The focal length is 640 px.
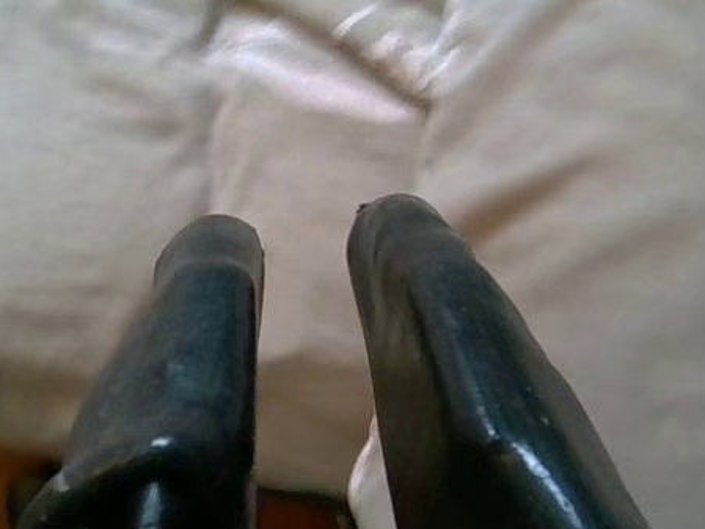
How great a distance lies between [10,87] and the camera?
0.284 m

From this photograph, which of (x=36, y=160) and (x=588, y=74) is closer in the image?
(x=588, y=74)

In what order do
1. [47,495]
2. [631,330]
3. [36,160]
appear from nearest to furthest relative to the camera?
[47,495] < [631,330] < [36,160]

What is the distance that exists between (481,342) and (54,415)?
28.9 cm

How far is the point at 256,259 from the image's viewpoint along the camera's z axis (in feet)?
0.284

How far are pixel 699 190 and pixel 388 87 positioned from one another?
0.150 meters

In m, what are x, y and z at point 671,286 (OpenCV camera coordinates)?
(0.083, 0.006, 0.172)

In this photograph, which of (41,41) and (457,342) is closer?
(457,342)

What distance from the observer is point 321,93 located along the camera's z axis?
292mm

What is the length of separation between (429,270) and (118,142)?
0.810 ft

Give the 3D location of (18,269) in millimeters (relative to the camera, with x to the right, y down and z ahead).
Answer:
(-152, 2, 274)

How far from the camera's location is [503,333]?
66 millimetres

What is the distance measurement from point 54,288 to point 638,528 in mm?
267

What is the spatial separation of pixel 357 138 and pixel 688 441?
0.588 ft

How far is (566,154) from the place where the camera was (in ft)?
0.603

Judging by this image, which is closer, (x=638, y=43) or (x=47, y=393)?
(x=638, y=43)

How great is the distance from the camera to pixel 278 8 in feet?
0.982

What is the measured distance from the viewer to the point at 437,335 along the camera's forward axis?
65mm

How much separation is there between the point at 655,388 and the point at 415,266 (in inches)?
4.72

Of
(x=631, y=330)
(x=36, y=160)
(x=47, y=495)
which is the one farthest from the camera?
(x=36, y=160)

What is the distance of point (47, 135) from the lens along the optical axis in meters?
0.281

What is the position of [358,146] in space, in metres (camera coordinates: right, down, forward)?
(0.002, -0.053, 0.286)

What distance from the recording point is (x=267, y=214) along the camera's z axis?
0.282 metres
